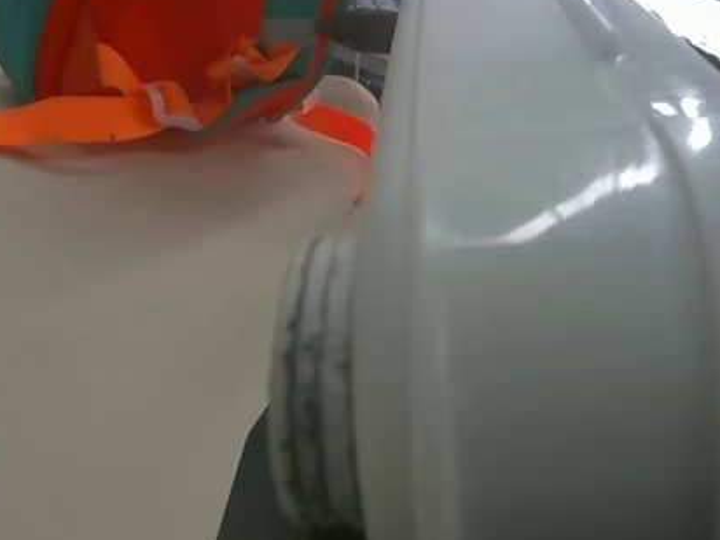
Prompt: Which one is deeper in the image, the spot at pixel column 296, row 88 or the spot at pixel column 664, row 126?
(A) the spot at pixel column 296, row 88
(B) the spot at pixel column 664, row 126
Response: (A)

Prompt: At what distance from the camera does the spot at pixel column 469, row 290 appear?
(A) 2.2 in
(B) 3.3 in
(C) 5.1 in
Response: (A)

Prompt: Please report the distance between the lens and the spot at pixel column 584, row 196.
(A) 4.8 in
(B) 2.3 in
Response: (B)

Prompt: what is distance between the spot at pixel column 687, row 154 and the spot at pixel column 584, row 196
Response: 0.4 in

